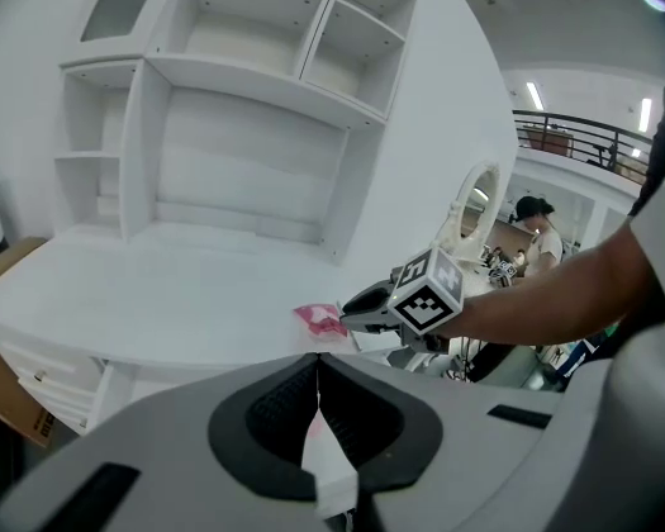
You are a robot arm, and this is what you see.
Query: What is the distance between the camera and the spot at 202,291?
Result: approx. 35.4cm
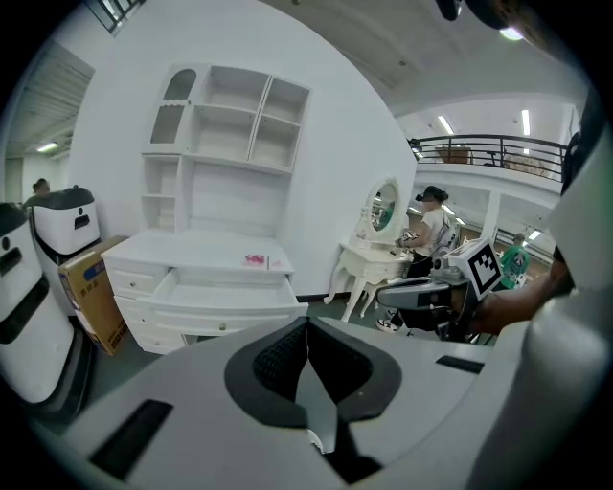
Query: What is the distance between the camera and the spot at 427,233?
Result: approx. 100.6cm
